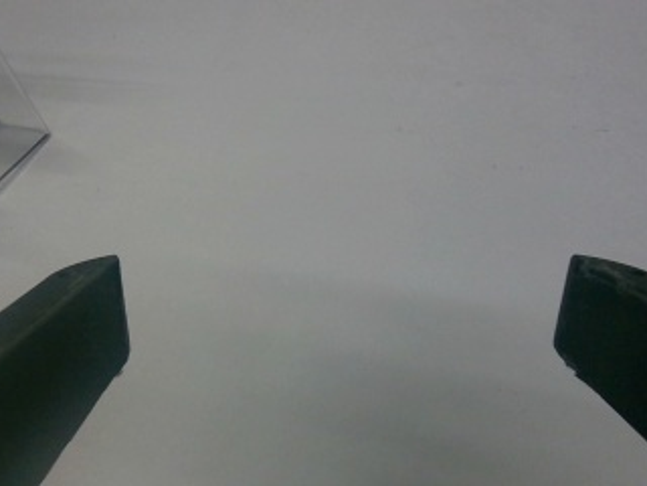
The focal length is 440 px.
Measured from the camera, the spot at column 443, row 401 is 15.3 centimetres away.
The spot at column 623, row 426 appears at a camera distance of 14.5 centimetres.
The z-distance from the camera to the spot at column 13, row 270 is 20.1 centimetres.
